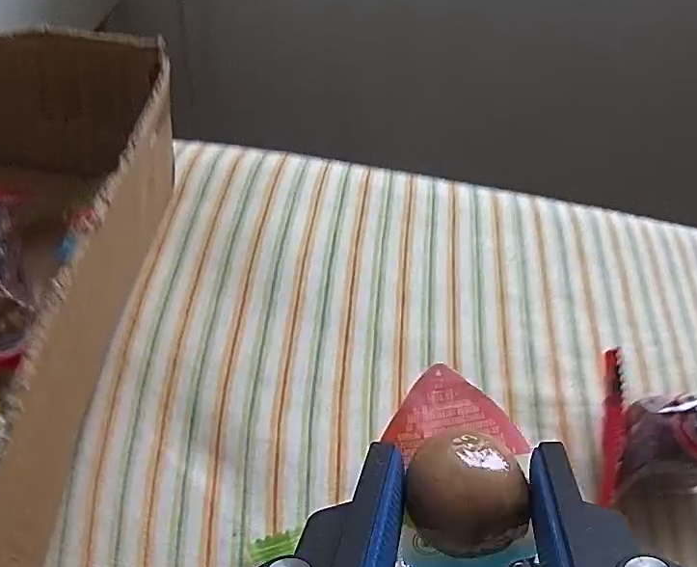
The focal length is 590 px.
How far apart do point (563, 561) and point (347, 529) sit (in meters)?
0.04

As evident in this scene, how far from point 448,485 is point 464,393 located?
0.03 m

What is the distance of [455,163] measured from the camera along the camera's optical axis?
71.8 centimetres

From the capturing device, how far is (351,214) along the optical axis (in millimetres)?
238

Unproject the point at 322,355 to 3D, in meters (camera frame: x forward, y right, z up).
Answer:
(0.197, -0.009, -0.024)

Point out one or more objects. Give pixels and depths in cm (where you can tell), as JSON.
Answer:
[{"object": "striped cloth", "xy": [305, 293], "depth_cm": 21.1}, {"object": "round brown egg", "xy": [466, 504], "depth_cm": 10.2}, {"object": "box", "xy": [25, 91], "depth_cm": 20.9}, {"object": "green candy", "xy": [271, 544]}]

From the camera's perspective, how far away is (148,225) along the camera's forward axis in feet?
0.67

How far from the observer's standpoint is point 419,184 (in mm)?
254

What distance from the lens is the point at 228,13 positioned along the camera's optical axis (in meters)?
0.58

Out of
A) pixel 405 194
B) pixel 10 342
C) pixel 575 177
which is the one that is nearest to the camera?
pixel 10 342

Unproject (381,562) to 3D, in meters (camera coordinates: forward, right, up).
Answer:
(0.084, 0.004, -0.043)

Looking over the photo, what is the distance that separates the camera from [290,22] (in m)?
0.59

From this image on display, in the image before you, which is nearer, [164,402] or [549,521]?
[549,521]

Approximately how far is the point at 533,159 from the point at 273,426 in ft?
2.01

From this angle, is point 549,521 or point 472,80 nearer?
point 549,521

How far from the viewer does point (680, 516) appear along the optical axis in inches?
6.69

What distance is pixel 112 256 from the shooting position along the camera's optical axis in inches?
6.47

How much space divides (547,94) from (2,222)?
59.6cm
